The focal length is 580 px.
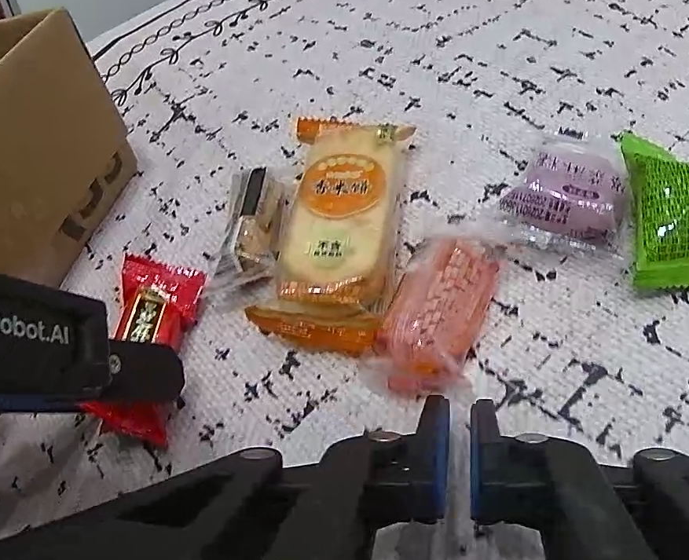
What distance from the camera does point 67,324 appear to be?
0.355 ft

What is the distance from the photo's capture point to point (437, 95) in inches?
10.16

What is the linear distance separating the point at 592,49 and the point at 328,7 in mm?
162

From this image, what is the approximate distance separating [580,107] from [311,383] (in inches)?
6.47

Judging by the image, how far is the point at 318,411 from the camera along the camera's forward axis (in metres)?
0.177

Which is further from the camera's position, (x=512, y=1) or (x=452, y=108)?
(x=512, y=1)

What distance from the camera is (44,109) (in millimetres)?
213

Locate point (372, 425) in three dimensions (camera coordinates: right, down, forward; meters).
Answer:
(0.007, 0.043, 0.169)

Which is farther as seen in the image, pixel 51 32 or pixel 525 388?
pixel 51 32

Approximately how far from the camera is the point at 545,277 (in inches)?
7.39

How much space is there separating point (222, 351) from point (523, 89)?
17.1 centimetres

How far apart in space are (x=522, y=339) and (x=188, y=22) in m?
0.307

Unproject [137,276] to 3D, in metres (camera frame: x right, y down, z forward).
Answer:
(-0.078, -0.001, 0.210)

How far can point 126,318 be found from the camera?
20.1cm

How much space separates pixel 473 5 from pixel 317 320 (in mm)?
221

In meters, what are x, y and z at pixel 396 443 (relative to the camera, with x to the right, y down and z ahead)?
(0.008, 0.028, 0.098)

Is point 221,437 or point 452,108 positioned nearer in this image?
point 221,437

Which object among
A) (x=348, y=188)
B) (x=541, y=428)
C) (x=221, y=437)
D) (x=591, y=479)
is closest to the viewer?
(x=591, y=479)

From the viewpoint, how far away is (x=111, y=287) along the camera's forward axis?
0.767 feet

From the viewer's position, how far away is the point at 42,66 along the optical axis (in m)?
0.207

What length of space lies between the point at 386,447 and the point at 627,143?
153mm

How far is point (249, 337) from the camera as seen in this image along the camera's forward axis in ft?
0.664

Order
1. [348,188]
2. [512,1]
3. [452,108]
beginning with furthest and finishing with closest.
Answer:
[512,1] > [452,108] > [348,188]
